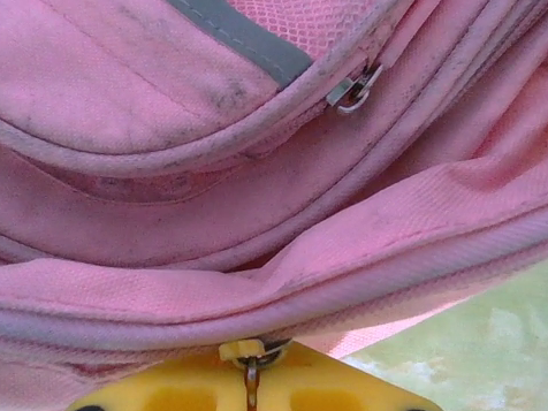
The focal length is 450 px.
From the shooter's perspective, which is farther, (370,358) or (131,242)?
(370,358)

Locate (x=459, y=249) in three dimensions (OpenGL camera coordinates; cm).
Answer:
(3.0, -0.7, -7.4)

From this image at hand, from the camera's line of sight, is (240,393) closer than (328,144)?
Yes

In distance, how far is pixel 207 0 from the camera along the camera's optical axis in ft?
0.252

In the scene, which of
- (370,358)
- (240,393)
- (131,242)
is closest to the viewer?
(240,393)

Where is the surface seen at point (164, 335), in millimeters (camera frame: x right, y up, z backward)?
(-17, -20, -71)

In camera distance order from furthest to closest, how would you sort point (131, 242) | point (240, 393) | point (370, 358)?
point (370, 358), point (131, 242), point (240, 393)

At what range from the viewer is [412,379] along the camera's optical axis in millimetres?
177

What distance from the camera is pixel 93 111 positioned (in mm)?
75

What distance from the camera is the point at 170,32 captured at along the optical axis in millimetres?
77

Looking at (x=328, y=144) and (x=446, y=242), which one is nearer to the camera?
(x=446, y=242)

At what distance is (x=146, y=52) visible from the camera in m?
0.077

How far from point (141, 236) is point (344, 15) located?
58 mm

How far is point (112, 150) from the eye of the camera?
7.6 centimetres

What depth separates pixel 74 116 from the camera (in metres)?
0.074

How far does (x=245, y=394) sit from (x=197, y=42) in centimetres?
5.9

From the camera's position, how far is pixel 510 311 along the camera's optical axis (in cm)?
18.2

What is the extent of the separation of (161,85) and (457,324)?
0.499 ft

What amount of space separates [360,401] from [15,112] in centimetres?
7.0

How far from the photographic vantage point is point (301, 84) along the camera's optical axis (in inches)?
3.24

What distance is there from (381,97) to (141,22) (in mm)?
49

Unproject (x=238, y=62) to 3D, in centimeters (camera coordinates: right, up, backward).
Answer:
(-0.6, 2.5, -7.9)
